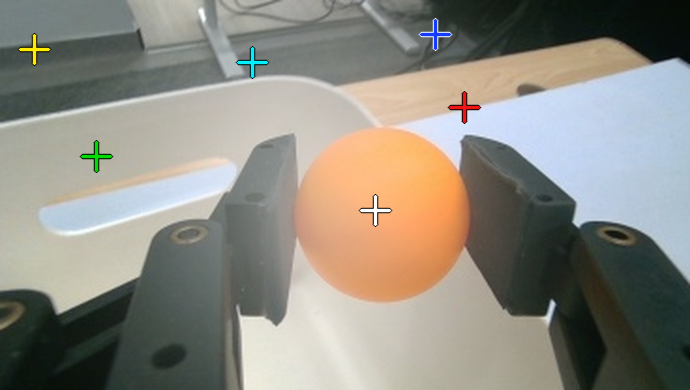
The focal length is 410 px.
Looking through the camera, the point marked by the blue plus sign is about 77 in away.
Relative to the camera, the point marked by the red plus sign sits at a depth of 19 in.
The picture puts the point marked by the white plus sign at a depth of 4 in.
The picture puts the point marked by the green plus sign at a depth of 6 in.
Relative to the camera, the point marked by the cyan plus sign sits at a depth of 65 in.
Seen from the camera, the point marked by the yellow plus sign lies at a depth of 59 in.
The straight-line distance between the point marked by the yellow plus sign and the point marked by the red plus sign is 66 in.
